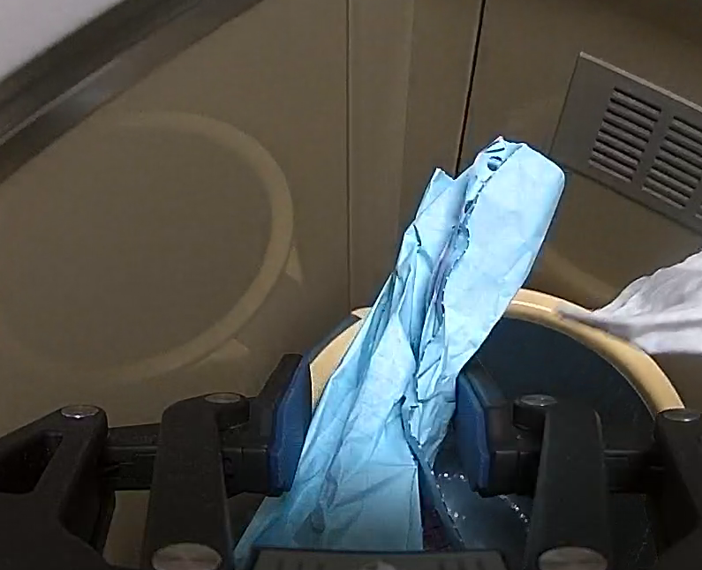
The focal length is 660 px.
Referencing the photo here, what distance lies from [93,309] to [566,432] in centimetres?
22.5

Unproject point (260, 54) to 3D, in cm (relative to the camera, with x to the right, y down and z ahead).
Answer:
(-4.1, -10.3, 28.0)

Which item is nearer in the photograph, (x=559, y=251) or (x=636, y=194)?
(x=636, y=194)

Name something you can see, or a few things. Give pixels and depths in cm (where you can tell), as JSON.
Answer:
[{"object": "crumpled light-blue wrapper", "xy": [448, 318], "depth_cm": 14.1}, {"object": "round bin", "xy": [632, 371]}]

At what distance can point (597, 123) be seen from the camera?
35.9 centimetres

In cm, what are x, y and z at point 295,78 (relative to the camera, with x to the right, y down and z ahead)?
(-2.8, -10.2, 31.4)

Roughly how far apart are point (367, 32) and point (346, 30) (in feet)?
0.076

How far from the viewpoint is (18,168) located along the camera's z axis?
7.88 inches

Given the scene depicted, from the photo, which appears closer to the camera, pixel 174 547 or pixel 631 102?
pixel 174 547

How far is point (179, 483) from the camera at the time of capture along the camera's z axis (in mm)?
81

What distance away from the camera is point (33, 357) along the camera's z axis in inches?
9.69

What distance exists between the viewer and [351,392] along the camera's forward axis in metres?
0.143

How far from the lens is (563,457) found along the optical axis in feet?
0.285

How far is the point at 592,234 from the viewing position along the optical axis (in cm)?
42.4

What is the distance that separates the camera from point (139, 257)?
0.916 feet

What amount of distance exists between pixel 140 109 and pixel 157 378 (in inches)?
6.10

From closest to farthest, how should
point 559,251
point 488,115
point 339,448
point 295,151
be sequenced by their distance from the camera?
point 339,448 < point 295,151 < point 488,115 < point 559,251

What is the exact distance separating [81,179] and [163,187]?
0.048m
